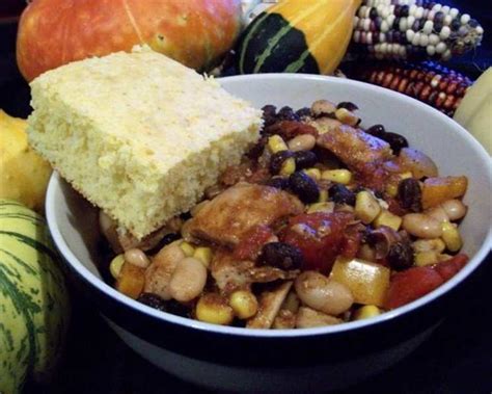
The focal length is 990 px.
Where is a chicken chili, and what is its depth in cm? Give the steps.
Pixel: (302, 231)
Opposite edges: (115, 278), (464, 187)
Size in the image = √((464 − 115)² + (278 − 187)²) = 361 px
Physical size ≈ 11.9 cm
Distance = focal length × physical size / size in the image = 990 × 11.9 / 361 = 32.6 cm
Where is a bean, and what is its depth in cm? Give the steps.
Pixel: (323, 293)
Opposite edges: (295, 281), (350, 306)
Size in the image = √((350 − 295)² + (306 − 281)²) = 60 px
Physical size ≈ 1.9 cm
Distance = focal length × physical size / size in the image = 990 × 1.9 / 60 = 31.4 cm
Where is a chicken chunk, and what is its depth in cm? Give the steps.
Pixel: (241, 212)
Opposite edges: (185, 231), (295, 197)
Size in the image = √((295 − 185)² + (231 − 197)²) = 115 px
Physical size ≈ 3.8 cm
Distance = focal length × physical size / size in the image = 990 × 3.8 / 115 = 32.7 cm
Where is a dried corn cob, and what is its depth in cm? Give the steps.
Pixel: (417, 81)
Opposite edges: (344, 70), (465, 92)
Size in the image = √((465 − 344)² + (92 − 70)²) = 123 px
Physical size ≈ 5.7 cm
Distance = focal length × physical size / size in the image = 990 × 5.7 / 123 = 45.9 cm
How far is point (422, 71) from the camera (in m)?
0.463
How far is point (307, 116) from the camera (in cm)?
38.8
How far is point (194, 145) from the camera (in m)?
0.332
